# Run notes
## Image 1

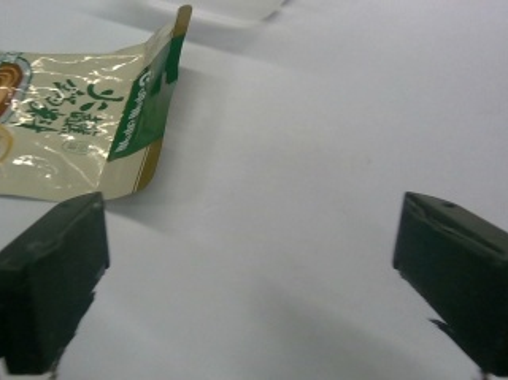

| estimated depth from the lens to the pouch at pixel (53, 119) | 200 millimeters |
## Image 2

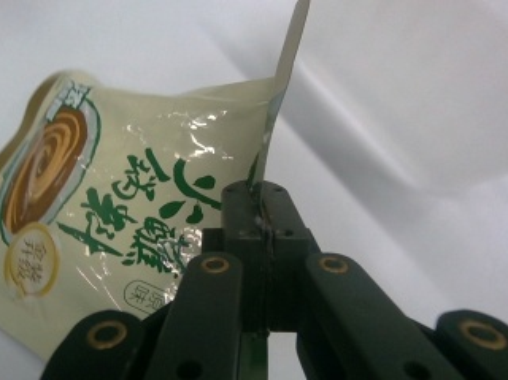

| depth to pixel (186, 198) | 165 millimeters |
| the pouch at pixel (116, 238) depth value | 151 millimeters |
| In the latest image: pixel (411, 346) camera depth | 53 millimeters |
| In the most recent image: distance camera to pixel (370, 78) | 214 millimeters |
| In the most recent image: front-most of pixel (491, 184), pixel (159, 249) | Pixel (159, 249) |
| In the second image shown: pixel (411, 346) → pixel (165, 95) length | 179 millimeters |
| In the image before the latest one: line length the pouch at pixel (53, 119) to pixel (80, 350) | 137 millimeters |
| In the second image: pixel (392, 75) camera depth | 213 millimeters |
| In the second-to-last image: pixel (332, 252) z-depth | 159 millimeters |
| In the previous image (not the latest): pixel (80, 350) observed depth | 136 millimeters |
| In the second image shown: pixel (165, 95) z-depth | 196 millimeters |
